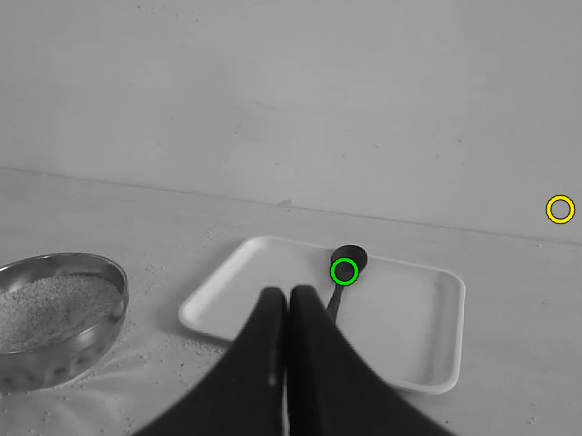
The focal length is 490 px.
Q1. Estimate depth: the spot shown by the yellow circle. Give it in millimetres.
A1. 627

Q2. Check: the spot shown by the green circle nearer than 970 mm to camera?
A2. Yes.

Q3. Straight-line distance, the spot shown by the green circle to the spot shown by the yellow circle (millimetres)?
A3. 298

